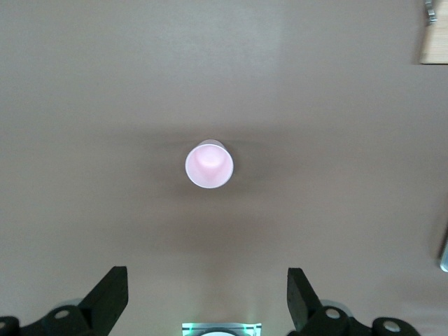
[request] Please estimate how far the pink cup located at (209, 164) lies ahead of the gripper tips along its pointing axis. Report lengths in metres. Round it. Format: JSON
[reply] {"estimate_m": 0.36}
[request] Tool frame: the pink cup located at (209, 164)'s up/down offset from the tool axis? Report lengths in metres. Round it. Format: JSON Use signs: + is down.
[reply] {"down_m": -0.04}
